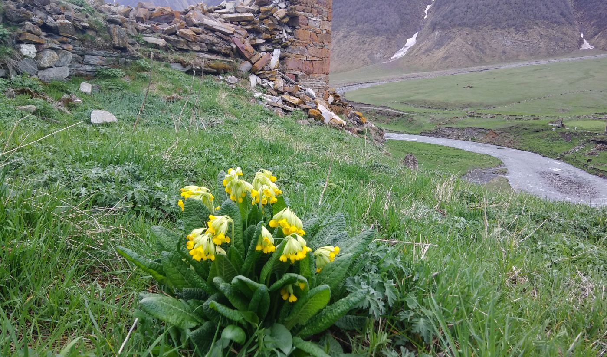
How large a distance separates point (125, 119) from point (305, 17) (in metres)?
9.62

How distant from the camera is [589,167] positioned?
19.6m

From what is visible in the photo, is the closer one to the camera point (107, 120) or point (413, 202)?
point (413, 202)

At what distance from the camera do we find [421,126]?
35594mm

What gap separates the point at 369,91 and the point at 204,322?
231ft

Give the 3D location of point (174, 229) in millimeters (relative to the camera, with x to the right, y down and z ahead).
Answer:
(-928, 366, 2318)

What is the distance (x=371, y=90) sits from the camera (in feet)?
226

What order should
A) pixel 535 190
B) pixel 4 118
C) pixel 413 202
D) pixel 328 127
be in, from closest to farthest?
pixel 413 202
pixel 4 118
pixel 328 127
pixel 535 190

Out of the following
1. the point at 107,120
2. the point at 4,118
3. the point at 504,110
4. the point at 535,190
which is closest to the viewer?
the point at 4,118

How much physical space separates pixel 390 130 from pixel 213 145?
106 ft

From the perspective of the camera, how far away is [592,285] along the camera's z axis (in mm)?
2039

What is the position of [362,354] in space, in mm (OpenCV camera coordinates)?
(240, 721, 1318)

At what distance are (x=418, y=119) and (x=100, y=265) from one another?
39.7 metres

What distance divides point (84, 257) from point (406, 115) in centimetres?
4320

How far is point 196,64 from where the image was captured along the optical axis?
37.1 feet

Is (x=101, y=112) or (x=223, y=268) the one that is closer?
(x=223, y=268)

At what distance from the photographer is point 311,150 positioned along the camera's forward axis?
5.93m

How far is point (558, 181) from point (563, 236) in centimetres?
1568

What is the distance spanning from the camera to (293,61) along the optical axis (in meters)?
13.2

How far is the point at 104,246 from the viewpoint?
196 cm

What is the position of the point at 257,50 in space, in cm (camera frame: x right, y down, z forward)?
(-189, -521, 1312)

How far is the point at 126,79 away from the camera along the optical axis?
30.7 ft

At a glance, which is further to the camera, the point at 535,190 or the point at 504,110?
the point at 504,110
